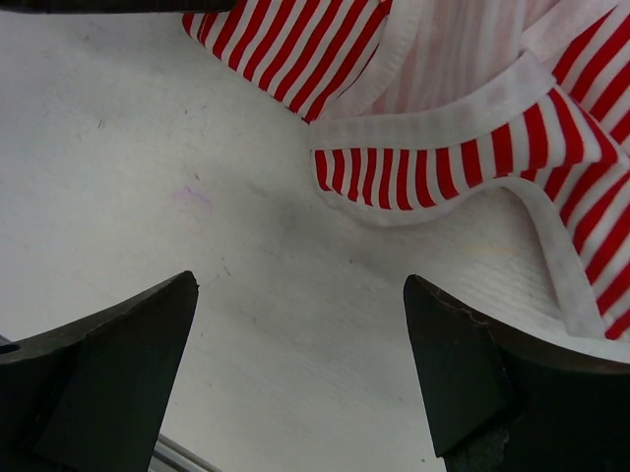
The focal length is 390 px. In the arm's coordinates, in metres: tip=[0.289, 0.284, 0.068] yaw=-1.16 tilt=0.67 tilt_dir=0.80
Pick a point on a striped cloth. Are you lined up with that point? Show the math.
Striped cloth: at (384, 74)
Going straight down, the gripper lands at: (334, 245)
Gap right in the image ≈ 0.024 m
Gap up in the image ≈ 0.080 m
Image right, in the arm's axes = (cos(yaw), sin(yaw)) = (cos(-1.16), sin(-1.16)) = (0.399, -0.917)
Image up, in the arm's axes = (-sin(yaw), cos(yaw)) = (0.917, 0.399)
Move = gap right · image right + gap up · image up = 0.024 · (0.399, -0.917) + 0.080 · (0.917, 0.399) = (0.083, 0.010) m
Goal = tip + move = (0.289, 0.284) + (0.083, 0.010) = (0.372, 0.294) m
Length of the move = √(0.083² + 0.010²) = 0.084 m
Lined up (within 0.02 m)? 0.084 ≥ 0.02, so no
